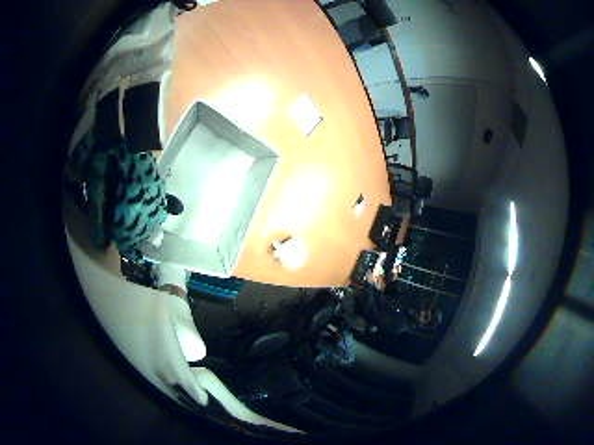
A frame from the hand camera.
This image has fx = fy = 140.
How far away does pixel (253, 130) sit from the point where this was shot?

The camera is 42.4 centimeters from pixel (253, 130).

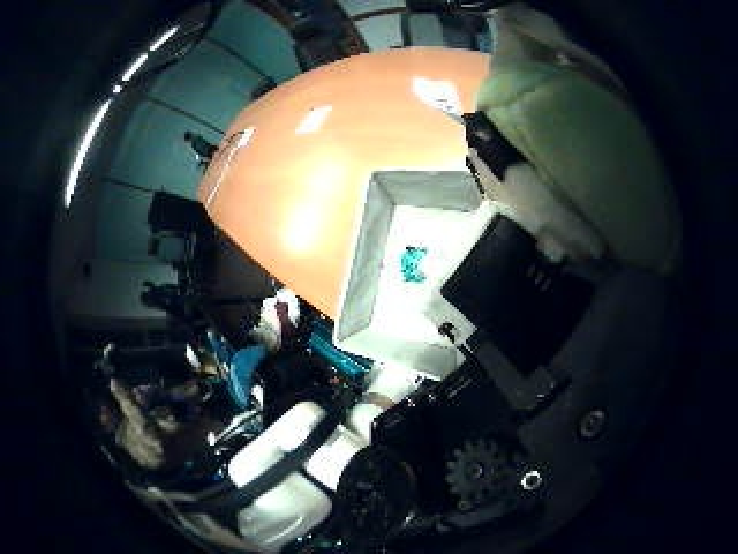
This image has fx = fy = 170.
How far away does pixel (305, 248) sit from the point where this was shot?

The camera is 56.3 centimeters from pixel (305, 248).

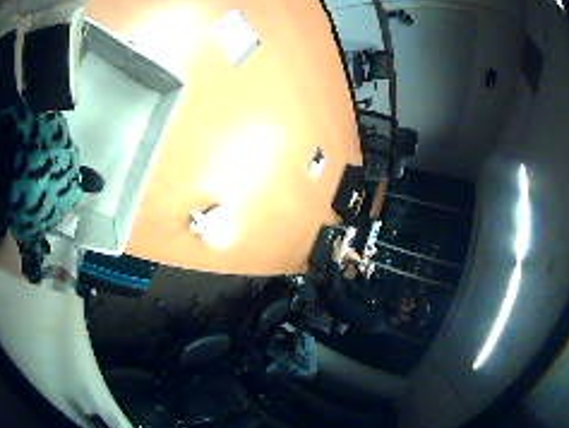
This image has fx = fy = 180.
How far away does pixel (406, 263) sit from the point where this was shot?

The camera is 469.2 centimeters from pixel (406, 263).

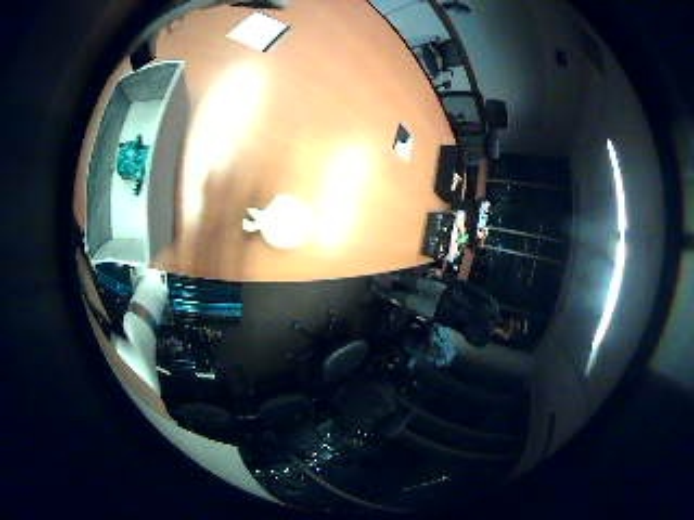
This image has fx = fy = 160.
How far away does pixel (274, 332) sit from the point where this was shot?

The camera is 114.3 centimeters from pixel (274, 332).

